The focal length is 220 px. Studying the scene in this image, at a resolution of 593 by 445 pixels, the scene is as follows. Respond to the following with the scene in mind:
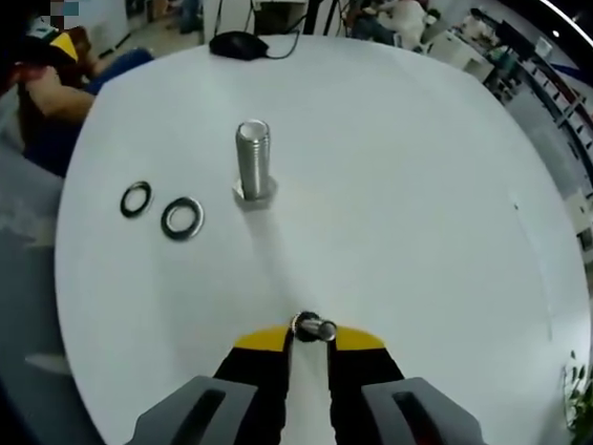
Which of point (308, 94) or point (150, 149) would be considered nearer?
point (150, 149)

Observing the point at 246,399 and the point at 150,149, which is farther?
the point at 150,149

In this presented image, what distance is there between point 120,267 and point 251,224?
0.12 metres

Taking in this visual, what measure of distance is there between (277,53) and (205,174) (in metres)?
0.27

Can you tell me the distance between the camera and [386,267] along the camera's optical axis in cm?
15.9

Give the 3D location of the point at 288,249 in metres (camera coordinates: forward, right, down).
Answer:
(0.156, -0.006, 0.019)

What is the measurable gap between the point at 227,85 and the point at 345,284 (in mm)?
264

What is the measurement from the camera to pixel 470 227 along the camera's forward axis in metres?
0.19

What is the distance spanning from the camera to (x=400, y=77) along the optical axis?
31.8 centimetres

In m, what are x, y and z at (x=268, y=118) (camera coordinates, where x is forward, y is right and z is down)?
(0.212, -0.030, -0.108)

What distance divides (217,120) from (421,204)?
0.22 metres

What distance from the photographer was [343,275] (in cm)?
15.3

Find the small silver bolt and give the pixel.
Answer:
(315, 327)

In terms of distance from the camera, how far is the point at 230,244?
0.15m

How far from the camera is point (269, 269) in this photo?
149mm

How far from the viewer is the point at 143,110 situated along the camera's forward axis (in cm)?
20.6

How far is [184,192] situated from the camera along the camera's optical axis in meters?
0.17

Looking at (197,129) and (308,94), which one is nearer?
(197,129)
